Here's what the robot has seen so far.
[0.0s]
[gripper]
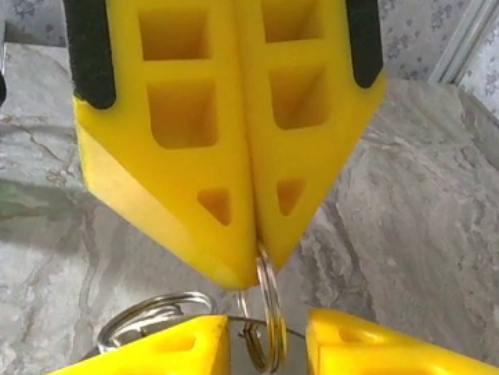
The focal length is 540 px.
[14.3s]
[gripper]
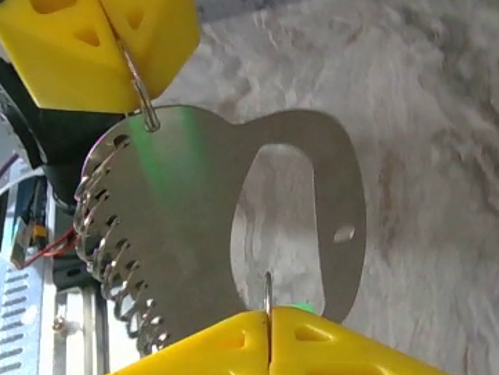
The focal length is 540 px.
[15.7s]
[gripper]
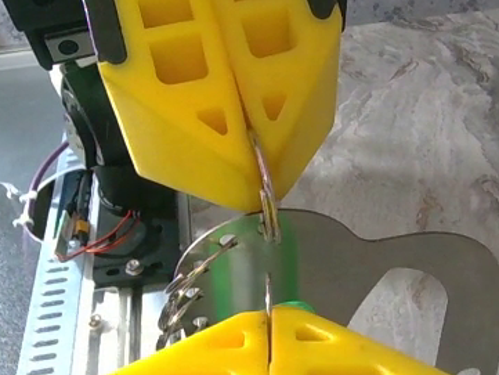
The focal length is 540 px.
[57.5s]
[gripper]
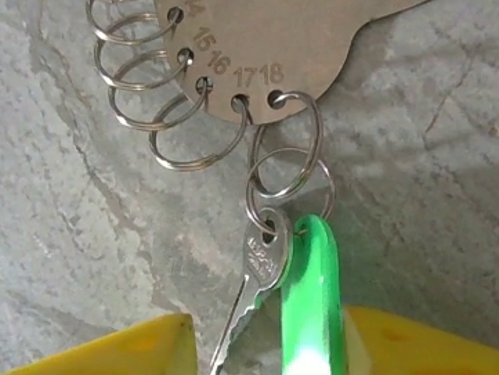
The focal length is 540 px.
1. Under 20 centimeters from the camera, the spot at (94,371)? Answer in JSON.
{"answer": true}
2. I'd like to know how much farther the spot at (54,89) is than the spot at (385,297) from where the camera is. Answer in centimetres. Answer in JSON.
{"answer_cm": 3.0}
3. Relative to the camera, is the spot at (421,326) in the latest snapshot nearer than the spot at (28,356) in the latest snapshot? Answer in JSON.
{"answer": true}
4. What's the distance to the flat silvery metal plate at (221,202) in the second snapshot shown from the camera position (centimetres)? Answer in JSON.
{"answer_cm": 15.1}
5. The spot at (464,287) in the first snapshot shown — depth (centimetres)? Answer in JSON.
{"answer_cm": 54.4}
